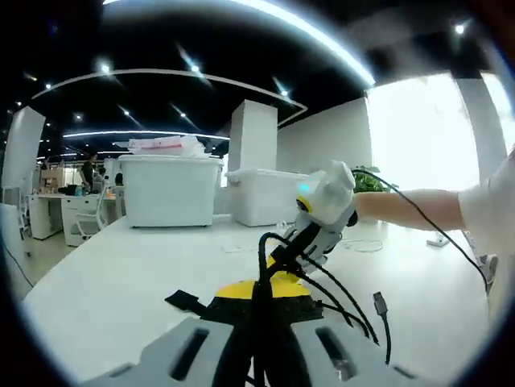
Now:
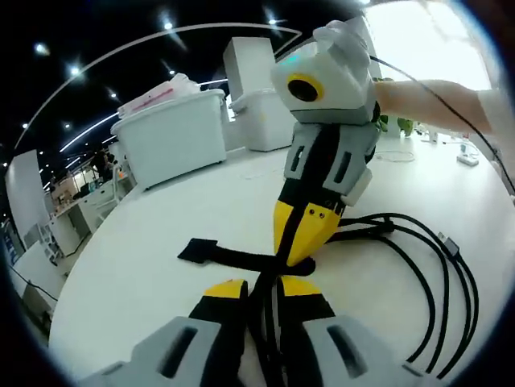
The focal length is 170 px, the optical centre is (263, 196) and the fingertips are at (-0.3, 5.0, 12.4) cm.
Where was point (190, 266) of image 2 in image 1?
[174, 310]
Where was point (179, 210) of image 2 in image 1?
[165, 261]
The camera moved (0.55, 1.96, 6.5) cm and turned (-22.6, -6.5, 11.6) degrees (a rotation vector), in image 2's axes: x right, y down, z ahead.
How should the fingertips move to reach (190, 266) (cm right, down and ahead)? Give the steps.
Match in image 1: (174, 310)
Lens distortion: too large to triangulate
Depth ≈ 15.6 cm
Right of the camera ≈ -7.7 cm
Down from the camera ≈ 7.3 cm
Offset = (right, down, depth) − fingertips = (-7.7, 7.3, 15.6) − (-0.3, 5.0, 12.4) = (-7.4, 2.3, 3.2) cm
Is that point where the fingertips would close? no
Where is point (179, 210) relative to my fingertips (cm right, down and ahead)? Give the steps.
Match in image 1: (165, 261)
Lens distortion: too large to triangulate
Depth ≈ 29.4 cm
Right of the camera ≈ -15.9 cm
Down from the camera ≈ 2.5 cm
Offset = (right, down, depth) − fingertips = (-15.9, 2.5, 29.4) − (-0.3, 5.0, 12.4) = (-15.6, -2.5, 17.0) cm
Is that point where the fingertips would close? no
